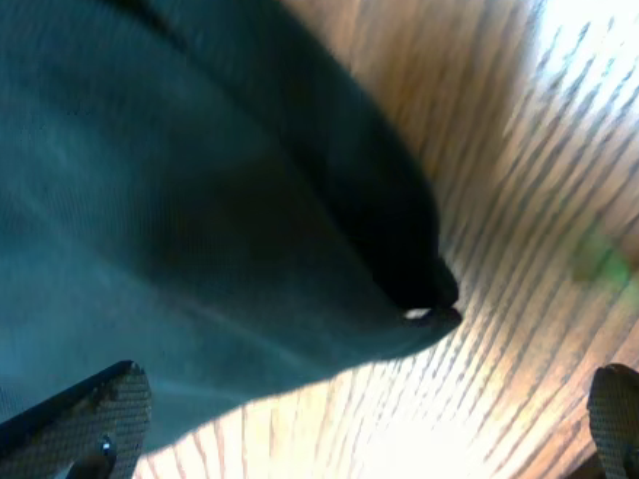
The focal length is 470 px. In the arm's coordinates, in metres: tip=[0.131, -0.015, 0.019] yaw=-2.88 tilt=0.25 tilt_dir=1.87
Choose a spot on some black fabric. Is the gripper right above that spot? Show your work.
Black fabric: pixel (173, 216)
Spot straight below the gripper: (367, 298)
Offset right in the picture ≈ -0.043 m
Offset up in the picture ≈ 0.021 m
Picture right, in the arm's axes = (cos(yaw), sin(yaw)) = (cos(-2.88), sin(-2.88)) = (-0.966, -0.259)
Picture up, in the arm's axes = (-sin(yaw), cos(yaw)) = (0.259, -0.966)
Move = offset right * picture right + offset up * picture up = -0.043 * (-0.966, -0.259) + 0.021 * (0.259, -0.966) = (0.047, -0.009) m
New position = tip + move = (0.131, -0.015) + (0.047, -0.009) = (0.178, -0.024) m
Length of the move = sqrt(0.047^2 + (-0.009)^2) = 0.048 m
Lined up (within 0.02 m)? 0.048 >= 0.02, so no
